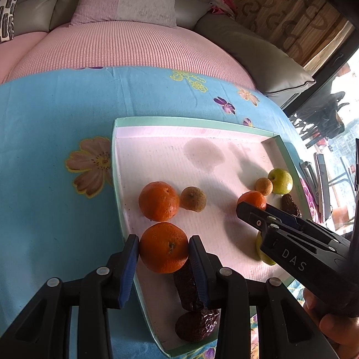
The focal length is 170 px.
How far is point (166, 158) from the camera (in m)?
0.186
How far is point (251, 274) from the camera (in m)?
0.169
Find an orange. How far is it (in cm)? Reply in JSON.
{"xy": [164, 250], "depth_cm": 11.0}
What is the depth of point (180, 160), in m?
0.191
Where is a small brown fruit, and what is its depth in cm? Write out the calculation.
Location: (193, 198)
Edges: (190, 210), (196, 187)
Size in the image = sqrt((196 - 190)^2 + (210 - 187)^2) = 24 px
Actual size: about 2.3 cm
Distance from the camera = focal length * actual size / size in the image = 170 * 2.3 / 24 = 16.3 cm
